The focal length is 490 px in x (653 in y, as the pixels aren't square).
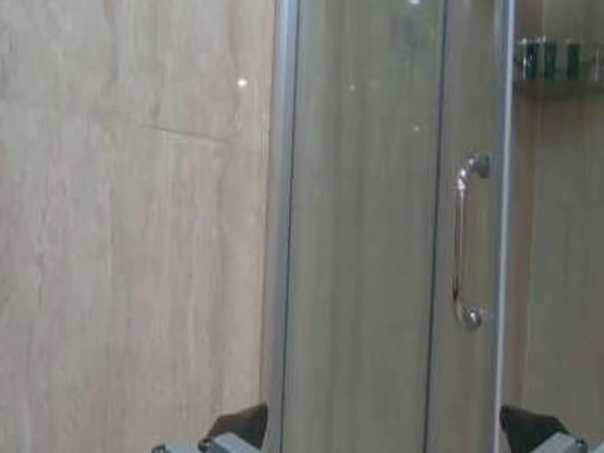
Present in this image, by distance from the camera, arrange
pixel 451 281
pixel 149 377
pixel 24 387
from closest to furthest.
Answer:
pixel 451 281, pixel 24 387, pixel 149 377

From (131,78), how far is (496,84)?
0.536 meters

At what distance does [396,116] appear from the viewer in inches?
27.08

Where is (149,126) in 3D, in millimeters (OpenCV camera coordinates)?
(-233, -115, 795)

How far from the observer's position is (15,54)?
0.712 meters

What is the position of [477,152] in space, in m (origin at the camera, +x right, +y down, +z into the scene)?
(0.213, -0.068, 0.574)

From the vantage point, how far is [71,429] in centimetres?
74.5

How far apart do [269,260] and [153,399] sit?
0.837 feet

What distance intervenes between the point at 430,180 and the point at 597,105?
78.2 cm

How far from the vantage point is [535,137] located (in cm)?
127.0

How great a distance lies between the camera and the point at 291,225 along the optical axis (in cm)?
87.1

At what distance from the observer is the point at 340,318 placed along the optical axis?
76.0 cm

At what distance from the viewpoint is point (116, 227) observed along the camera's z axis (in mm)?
774

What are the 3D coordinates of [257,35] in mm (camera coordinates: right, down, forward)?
(-75, -250, 880)

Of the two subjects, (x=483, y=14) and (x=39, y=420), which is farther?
(x=39, y=420)

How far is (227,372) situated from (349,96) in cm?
41.0

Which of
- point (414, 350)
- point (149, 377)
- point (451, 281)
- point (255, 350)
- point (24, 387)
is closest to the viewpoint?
point (451, 281)

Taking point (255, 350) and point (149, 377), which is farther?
point (255, 350)

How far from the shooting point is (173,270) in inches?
32.09

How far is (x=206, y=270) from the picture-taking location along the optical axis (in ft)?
2.760

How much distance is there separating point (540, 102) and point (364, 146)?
2.467 ft

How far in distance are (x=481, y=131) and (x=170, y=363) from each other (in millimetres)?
554

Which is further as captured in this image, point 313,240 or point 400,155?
point 313,240
